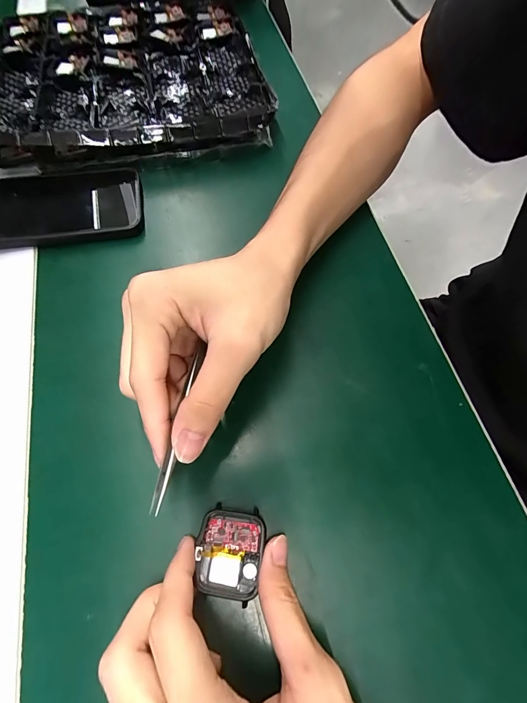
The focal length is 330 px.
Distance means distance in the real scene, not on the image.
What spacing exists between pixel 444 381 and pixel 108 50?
0.470m

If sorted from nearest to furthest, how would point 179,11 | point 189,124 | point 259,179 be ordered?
point 189,124 < point 259,179 < point 179,11

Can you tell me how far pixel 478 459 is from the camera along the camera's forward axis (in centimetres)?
22.3

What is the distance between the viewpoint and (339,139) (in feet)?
0.889

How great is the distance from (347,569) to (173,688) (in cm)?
11.5

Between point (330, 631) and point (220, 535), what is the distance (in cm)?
7.7

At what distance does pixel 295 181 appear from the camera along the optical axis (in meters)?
0.261

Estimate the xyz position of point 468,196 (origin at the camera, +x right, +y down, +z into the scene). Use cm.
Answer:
(75.7, -56.9, 135.2)

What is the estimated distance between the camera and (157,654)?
124 mm

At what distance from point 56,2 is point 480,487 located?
835 millimetres

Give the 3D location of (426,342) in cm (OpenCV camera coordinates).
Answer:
(11.8, -0.5, 25.4)

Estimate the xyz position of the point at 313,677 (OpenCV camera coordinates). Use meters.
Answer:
(0.021, 0.140, 0.133)

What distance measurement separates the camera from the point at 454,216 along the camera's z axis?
1365 mm

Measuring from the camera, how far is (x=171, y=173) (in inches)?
13.54

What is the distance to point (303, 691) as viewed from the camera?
12.9 centimetres

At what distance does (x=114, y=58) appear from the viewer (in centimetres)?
37.3

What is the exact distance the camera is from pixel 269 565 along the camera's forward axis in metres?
0.169

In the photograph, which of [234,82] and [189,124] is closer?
[189,124]

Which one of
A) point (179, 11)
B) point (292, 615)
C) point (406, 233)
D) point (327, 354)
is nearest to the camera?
point (292, 615)

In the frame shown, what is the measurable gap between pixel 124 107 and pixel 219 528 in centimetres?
40.1

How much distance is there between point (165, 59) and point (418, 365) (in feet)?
1.392

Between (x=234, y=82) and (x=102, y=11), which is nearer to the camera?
(x=234, y=82)

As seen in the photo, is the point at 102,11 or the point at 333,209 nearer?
the point at 333,209
